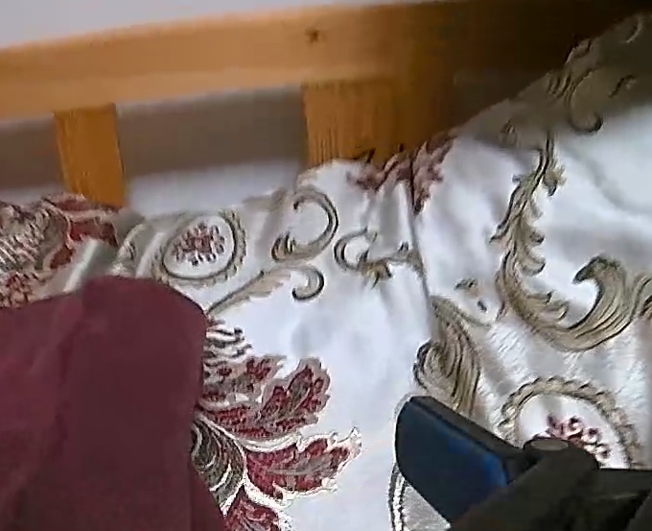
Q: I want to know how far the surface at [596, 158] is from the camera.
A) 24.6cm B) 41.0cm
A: B
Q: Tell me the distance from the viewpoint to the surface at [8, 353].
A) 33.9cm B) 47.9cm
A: A
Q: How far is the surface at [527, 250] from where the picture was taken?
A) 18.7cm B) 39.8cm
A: B
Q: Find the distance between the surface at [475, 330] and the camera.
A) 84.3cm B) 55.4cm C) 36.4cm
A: C
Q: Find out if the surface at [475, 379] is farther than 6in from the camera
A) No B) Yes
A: B
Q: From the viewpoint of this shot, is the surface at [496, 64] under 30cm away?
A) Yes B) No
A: B
